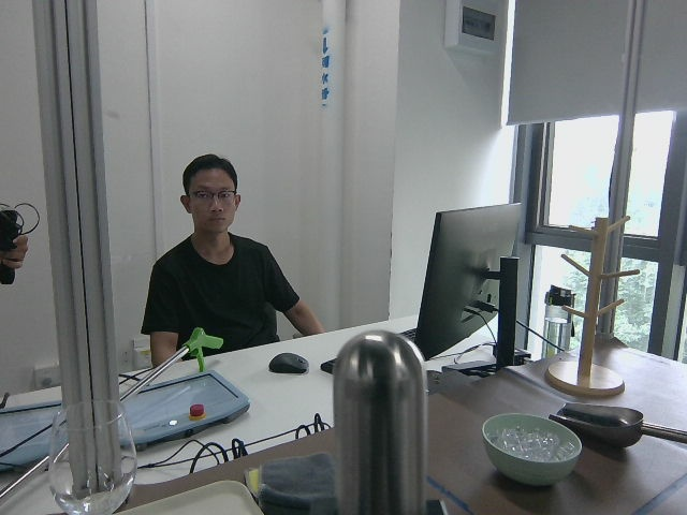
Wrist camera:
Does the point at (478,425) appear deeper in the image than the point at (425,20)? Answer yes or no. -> No.
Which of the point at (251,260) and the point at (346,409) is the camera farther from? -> The point at (251,260).
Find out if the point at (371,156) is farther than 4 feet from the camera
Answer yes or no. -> Yes.
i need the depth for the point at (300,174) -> Approximately 10 feet.
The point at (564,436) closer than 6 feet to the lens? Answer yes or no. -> Yes.
